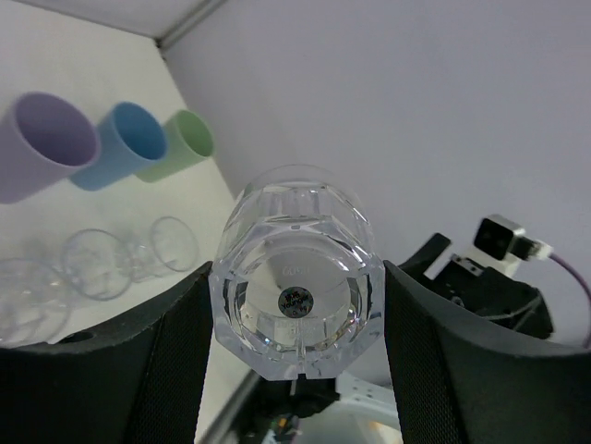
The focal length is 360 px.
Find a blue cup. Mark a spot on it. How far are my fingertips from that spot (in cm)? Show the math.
Where the fingertips would meet: pixel (296, 268), depth ≈ 14.9 cm
Blue cup: pixel (132, 136), depth ≈ 51.7 cm
Forward = object depth − fingertip depth = 51.7 − 14.9 = 36.8 cm
Right of the fingertips ≈ -24.0 cm
Down from the fingertips ≈ -14.4 cm
Total distance = √(forward² + right² + down²) = √(36.8² + (-24.0)² + (-14.4)²) = 46.2 cm
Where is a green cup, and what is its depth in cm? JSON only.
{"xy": [187, 122], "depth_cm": 60.2}
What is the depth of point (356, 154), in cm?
79.3
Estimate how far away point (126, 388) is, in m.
0.074
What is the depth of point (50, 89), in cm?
52.8
